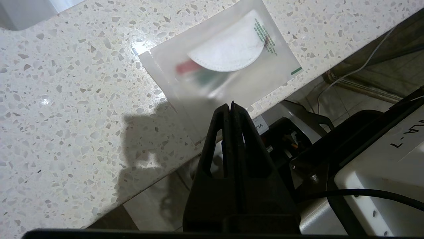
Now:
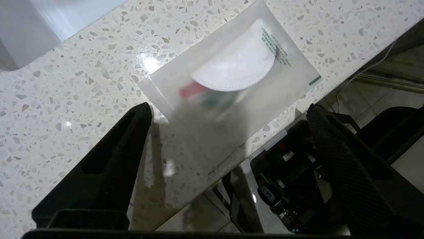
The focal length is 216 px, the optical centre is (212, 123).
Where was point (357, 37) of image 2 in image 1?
[336, 37]
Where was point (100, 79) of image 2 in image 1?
[102, 48]
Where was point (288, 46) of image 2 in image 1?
[276, 37]
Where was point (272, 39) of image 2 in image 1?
[262, 30]
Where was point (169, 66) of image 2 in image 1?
[168, 44]
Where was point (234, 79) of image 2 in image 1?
[226, 62]
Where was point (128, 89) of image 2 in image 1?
[128, 61]
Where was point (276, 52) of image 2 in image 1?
[265, 42]
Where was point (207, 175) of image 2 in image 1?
[194, 145]
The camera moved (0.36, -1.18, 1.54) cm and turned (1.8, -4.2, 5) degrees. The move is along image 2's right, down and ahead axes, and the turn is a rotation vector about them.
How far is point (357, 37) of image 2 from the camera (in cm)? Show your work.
In image 1: (336, 37)
Lens distortion: small
Without the rotation = (336, 37) rotated by (-1.8, 4.2, -5) degrees = (348, 30)
Shift in x = 348 - 357 = -9 px, too small to triangulate
Estimated depth ≈ 15.0 cm
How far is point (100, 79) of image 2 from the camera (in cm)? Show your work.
In image 1: (102, 48)
Lens distortion: small
Without the rotation = (102, 48) rotated by (-1.8, 4.2, -5) degrees = (117, 67)
Shift in x = 117 - 100 = 17 px
Pixels from centre = 117 - 212 = -95 px
Depth = (focal length * move right - pixels from centre * move ahead) / shift = (216 * 0.36 - (-95) * 1.54) / 17 = (77.76 - (-146.3)) / 17 = 224.06 / 17 = 13.2 cm
